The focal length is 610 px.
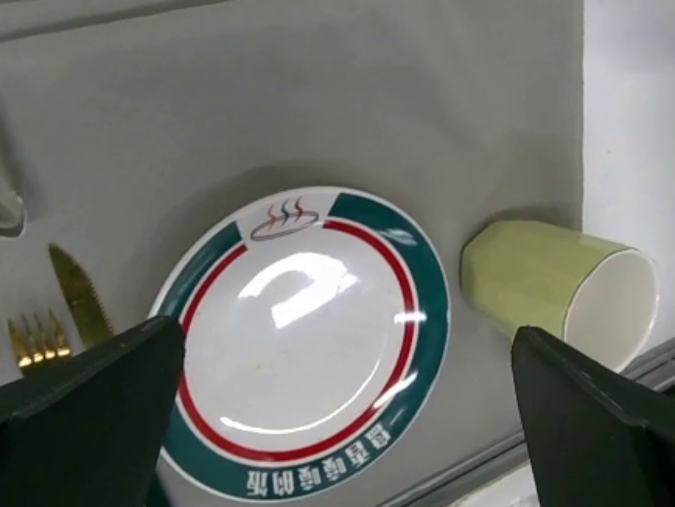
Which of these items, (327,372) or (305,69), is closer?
(305,69)

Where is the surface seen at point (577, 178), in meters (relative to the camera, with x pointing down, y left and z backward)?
(-0.055, -0.174, -0.434)

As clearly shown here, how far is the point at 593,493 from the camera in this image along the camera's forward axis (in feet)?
0.306

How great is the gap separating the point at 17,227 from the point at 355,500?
28.6 centimetres

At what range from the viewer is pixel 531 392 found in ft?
0.430

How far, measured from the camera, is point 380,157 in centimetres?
37.4

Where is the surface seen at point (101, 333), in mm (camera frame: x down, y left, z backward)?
(42, 124, -327)

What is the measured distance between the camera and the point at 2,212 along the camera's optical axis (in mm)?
289

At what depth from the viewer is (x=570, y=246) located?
35.1 centimetres

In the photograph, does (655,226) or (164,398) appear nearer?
(164,398)

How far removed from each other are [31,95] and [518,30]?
28.2cm

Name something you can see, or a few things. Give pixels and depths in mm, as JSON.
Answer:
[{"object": "grey mat", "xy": [260, 73], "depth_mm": 322}, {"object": "plate", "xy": [294, 294], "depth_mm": 368}]

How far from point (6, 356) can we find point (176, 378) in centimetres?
20.0

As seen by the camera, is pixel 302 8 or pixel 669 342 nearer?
pixel 302 8

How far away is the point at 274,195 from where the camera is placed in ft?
1.079

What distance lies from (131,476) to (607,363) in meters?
0.322

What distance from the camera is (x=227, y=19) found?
302mm

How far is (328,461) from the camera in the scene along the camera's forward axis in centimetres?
40.2
